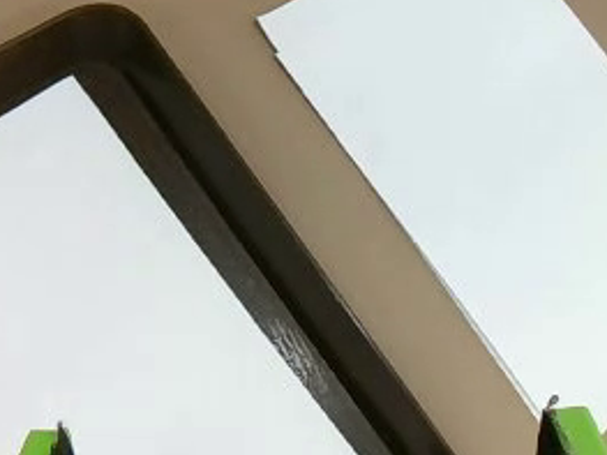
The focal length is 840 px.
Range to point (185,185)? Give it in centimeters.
43.2
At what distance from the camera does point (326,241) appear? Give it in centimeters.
45.5
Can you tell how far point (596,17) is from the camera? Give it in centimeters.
56.2
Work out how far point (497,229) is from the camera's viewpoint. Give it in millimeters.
490
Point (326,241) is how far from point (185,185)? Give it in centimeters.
8.3
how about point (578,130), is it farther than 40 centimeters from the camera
yes
